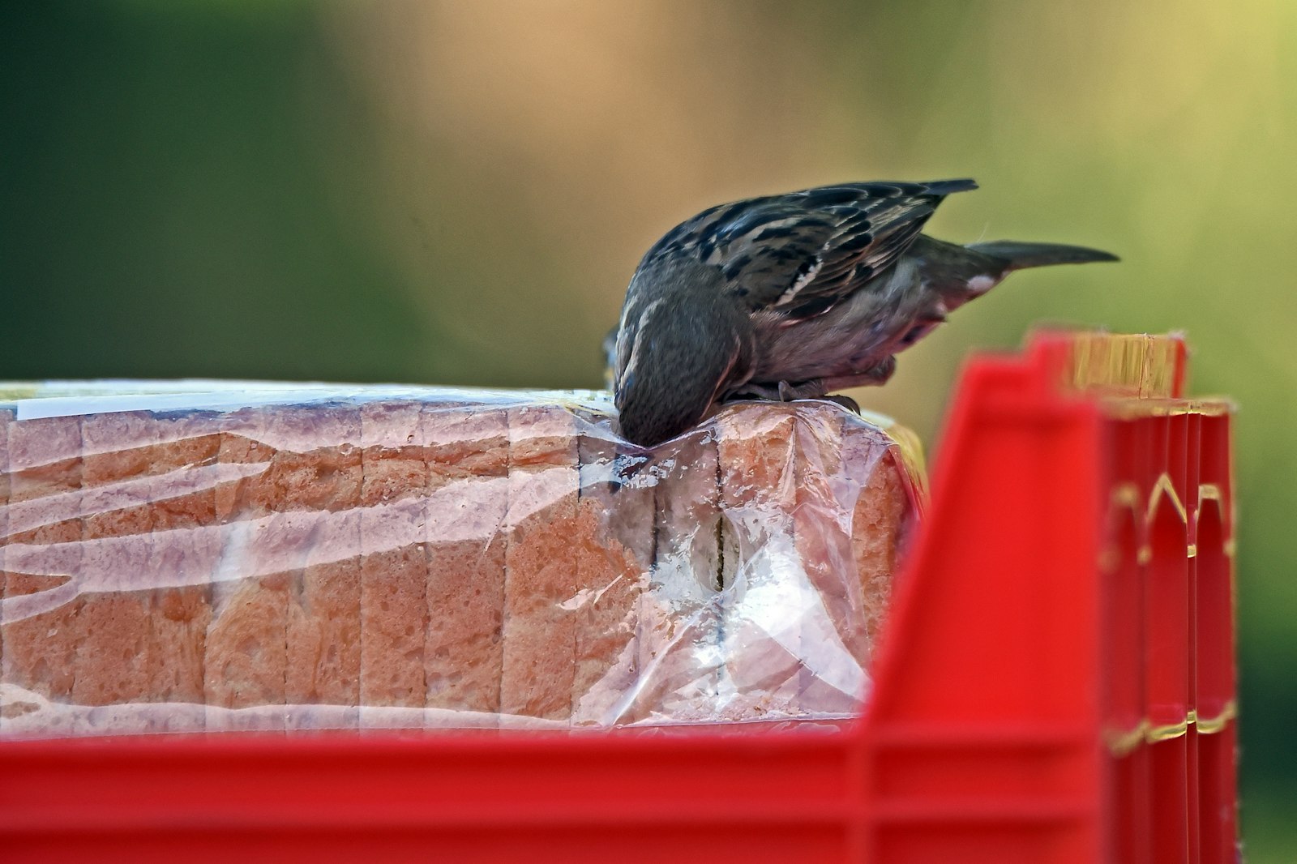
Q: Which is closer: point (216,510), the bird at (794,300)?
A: Point (216,510)
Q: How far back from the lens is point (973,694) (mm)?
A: 299 millimeters
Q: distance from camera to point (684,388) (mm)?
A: 421 millimeters
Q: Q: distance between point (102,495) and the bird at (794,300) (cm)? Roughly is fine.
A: 20 centimeters
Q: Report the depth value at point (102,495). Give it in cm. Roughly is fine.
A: 37 centimeters
